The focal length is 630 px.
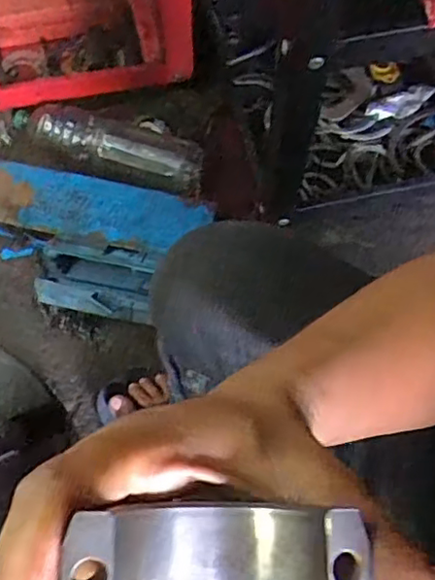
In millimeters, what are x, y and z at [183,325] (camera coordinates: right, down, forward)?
(-22, 23, 400)

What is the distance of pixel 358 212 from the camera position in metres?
0.98

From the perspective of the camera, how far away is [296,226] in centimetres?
96.9

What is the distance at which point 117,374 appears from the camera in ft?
2.86

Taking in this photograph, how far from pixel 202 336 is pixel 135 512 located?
0.22 m

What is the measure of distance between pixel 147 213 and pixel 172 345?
53.4 centimetres

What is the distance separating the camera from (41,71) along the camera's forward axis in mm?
1029

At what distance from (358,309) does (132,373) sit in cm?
57.6

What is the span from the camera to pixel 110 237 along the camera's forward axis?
0.91 metres

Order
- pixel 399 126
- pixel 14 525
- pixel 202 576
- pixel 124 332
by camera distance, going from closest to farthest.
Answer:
pixel 14 525
pixel 202 576
pixel 124 332
pixel 399 126

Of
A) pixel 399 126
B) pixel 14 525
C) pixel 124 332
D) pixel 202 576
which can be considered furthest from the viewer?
pixel 399 126

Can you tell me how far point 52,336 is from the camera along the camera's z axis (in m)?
0.89

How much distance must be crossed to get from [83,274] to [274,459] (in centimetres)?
73.9

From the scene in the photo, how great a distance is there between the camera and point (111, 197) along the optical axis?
0.94 meters

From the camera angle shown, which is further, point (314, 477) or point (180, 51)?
point (180, 51)

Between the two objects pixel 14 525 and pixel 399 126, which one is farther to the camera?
pixel 399 126

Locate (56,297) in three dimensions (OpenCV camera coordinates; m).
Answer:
(-0.222, 0.011, 0.858)

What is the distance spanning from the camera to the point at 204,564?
0.18 m

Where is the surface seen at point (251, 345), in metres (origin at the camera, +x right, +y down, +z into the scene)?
(0.021, 0.035, 0.390)

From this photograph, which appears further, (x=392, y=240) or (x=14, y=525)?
(x=392, y=240)

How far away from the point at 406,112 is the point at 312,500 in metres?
0.94

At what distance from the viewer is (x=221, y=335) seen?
38.9 centimetres

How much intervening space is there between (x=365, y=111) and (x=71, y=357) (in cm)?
60.4
